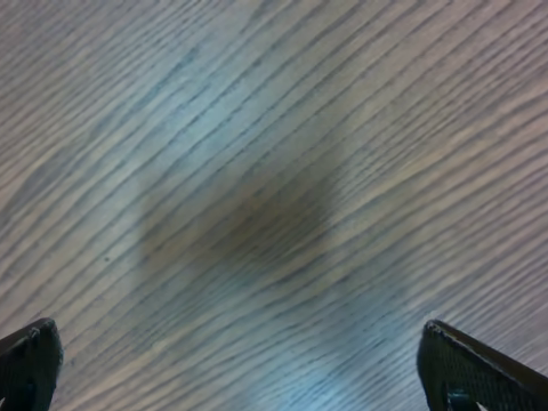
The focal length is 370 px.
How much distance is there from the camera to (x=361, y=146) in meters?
0.206

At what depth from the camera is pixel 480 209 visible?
0.216 metres

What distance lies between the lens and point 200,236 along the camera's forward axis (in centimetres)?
20.3

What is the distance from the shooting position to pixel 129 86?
0.190 metres

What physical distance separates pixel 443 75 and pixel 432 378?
0.167 meters

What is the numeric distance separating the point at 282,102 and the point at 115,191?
10.3 cm

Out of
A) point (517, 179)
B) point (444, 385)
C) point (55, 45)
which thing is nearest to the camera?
point (444, 385)

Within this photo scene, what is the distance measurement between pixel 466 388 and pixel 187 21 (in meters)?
0.193

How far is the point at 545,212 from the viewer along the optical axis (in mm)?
220

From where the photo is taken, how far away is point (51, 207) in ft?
0.634

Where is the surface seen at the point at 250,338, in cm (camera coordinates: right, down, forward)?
(-1.4, 7.6, 21.3)

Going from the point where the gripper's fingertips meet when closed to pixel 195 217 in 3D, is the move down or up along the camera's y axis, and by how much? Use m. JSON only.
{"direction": "up", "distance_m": 0.028}

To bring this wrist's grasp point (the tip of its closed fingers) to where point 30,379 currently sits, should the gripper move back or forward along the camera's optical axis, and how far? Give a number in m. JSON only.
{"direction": "back", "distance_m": 0.018}

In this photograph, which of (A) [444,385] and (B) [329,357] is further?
(B) [329,357]

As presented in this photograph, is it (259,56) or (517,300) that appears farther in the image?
(517,300)

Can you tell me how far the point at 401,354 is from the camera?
22.2 cm

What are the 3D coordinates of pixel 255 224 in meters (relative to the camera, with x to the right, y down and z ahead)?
(-0.011, 0.010, 0.205)

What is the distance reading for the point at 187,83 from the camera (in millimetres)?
193

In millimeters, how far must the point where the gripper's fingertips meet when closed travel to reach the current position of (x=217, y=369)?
135

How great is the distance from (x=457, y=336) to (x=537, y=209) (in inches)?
6.79

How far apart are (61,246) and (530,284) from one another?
26.7 cm

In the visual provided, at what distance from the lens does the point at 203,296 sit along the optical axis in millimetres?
207

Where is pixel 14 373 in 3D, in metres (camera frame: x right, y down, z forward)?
(-0.054, 0.035, 0.071)

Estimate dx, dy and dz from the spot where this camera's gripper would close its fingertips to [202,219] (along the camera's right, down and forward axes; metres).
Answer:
(-0.030, -0.027, 0.108)

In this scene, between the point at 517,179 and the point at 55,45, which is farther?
the point at 517,179

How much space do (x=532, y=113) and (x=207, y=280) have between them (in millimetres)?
199

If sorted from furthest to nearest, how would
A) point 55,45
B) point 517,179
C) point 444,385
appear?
1. point 517,179
2. point 55,45
3. point 444,385
